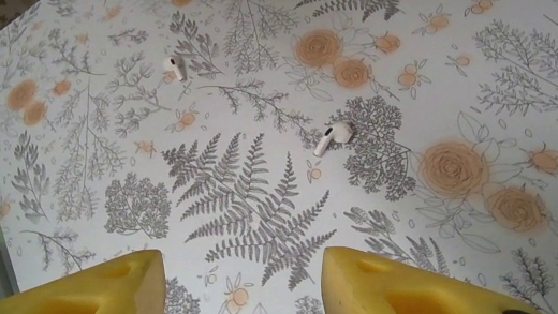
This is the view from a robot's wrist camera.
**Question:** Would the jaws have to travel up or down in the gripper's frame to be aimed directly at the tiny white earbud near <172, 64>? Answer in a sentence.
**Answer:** To aim directly at the tiny white earbud near <172, 64>, the end effector must shift, in its own frame, down.

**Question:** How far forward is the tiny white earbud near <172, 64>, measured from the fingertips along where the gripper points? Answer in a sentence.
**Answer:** In the pointing direction, the distance still to close between the jaws and the tiny white earbud near <172, 64> is 310 mm.

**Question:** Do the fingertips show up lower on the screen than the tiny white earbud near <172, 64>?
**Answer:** Yes.

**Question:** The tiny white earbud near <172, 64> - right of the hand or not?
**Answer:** No

